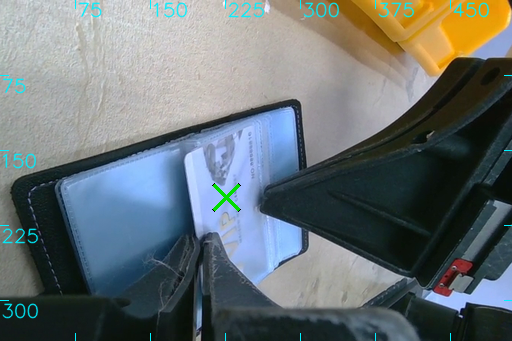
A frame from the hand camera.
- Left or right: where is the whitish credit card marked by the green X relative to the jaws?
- Right.
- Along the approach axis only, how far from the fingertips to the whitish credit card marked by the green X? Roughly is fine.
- About 2 cm.
